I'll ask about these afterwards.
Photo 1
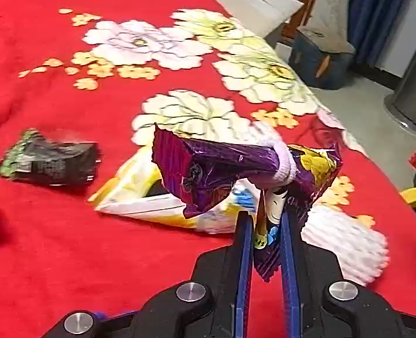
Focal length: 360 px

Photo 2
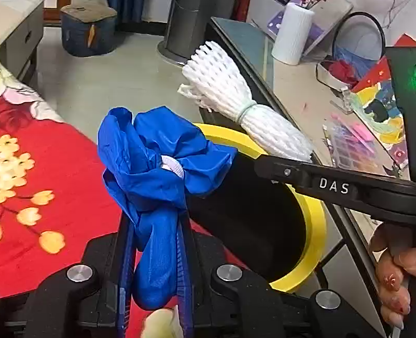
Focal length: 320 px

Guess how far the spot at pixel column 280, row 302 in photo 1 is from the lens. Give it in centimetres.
roughly 21.8 centimeters
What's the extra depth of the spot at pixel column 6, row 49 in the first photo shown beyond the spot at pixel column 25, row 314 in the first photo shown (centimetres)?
roughly 18.1 centimeters
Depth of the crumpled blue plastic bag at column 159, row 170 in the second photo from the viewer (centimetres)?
roughly 9.9 centimeters
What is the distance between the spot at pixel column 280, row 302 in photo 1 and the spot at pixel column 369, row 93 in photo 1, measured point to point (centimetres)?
roughly 194.4 centimeters
